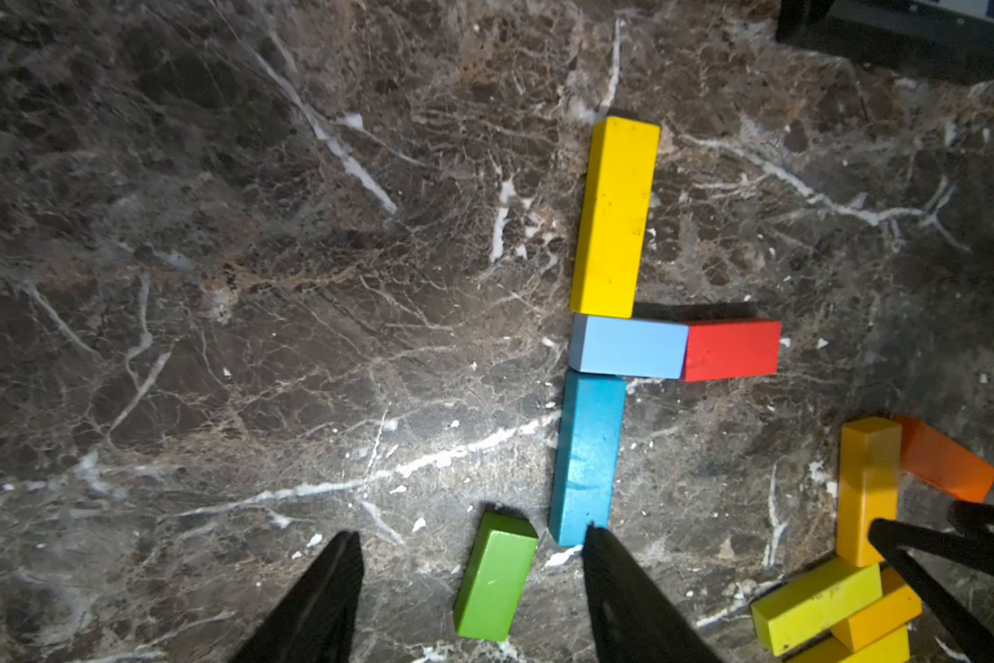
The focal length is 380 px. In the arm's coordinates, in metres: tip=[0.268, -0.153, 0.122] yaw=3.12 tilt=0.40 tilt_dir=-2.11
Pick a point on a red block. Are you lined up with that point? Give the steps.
Red block: at (731, 347)
Spot straight below the gripper: (425, 407)
Error right in the image: about 0.165 m
Error up in the image: about 0.027 m
Image right, in the arm's axes = (cos(yaw), sin(yaw)) = (cos(3.12), sin(3.12)) = (-1.000, 0.022)
Image up, in the arm's axes = (-sin(yaw), cos(yaw)) = (-0.022, -1.000)
Move = error right * image right + error up * image up = 0.165 * (-1.000, 0.022) + 0.027 * (-0.022, -1.000) = (-0.166, -0.023) m
Goal = tip + move = (0.268, -0.153) + (-0.166, -0.023) = (0.102, -0.176) m
Length of the move = sqrt((-0.166)^2 + (-0.023)^2) = 0.168 m
Lined up (within 0.02 m)? 0.168 >= 0.02, so no
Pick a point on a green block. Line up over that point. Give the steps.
Green block: at (504, 550)
Spot straight below the gripper: (425, 407)
Error right in the image: about 0.039 m
Error up in the image: about -0.072 m
Image right, in the arm's axes = (cos(yaw), sin(yaw)) = (cos(3.12), sin(3.12)) = (-1.000, 0.022)
Image up, in the arm's axes = (-sin(yaw), cos(yaw)) = (-0.022, -1.000)
Move = error right * image right + error up * image up = 0.039 * (-1.000, 0.022) + (-0.072) * (-0.022, -1.000) = (-0.037, 0.073) m
Goal = tip + move = (0.268, -0.153) + (-0.037, 0.073) = (0.231, -0.080) m
Length of the move = sqrt((-0.037)^2 + 0.073^2) = 0.082 m
Lined up to begin with (within 0.02 m)? 0.082 >= 0.02, so no
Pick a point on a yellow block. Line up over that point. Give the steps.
Yellow block: at (625, 140)
Spot straight below the gripper: (425, 407)
Error right in the image: about 0.096 m
Error up in the image: about 0.123 m
Image right, in the arm's axes = (cos(yaw), sin(yaw)) = (cos(3.12), sin(3.12)) = (-1.000, 0.022)
Image up, in the arm's axes = (-sin(yaw), cos(yaw)) = (-0.022, -1.000)
Move = error right * image right + error up * image up = 0.096 * (-1.000, 0.022) + 0.123 * (-0.022, -1.000) = (-0.099, -0.121) m
Goal = tip + move = (0.268, -0.153) + (-0.099, -0.121) = (0.169, -0.274) m
Length of the move = sqrt((-0.099)^2 + (-0.121)^2) = 0.156 m
Lined up to begin with (within 0.02 m)? 0.156 >= 0.02, so no
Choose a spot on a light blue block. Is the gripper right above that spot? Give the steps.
Light blue block: at (632, 347)
Spot straight below the gripper: (425, 407)
Error right in the image: about 0.106 m
Error up in the image: about 0.028 m
Image right, in the arm's axes = (cos(yaw), sin(yaw)) = (cos(3.12), sin(3.12)) = (-1.000, 0.022)
Image up, in the arm's axes = (-sin(yaw), cos(yaw)) = (-0.022, -1.000)
Move = error right * image right + error up * image up = 0.106 * (-1.000, 0.022) + 0.028 * (-0.022, -1.000) = (-0.107, -0.026) m
Goal = tip + move = (0.268, -0.153) + (-0.107, -0.026) = (0.161, -0.179) m
Length of the move = sqrt((-0.107)^2 + (-0.026)^2) = 0.110 m
Lined up (within 0.02 m)? 0.110 >= 0.02, so no
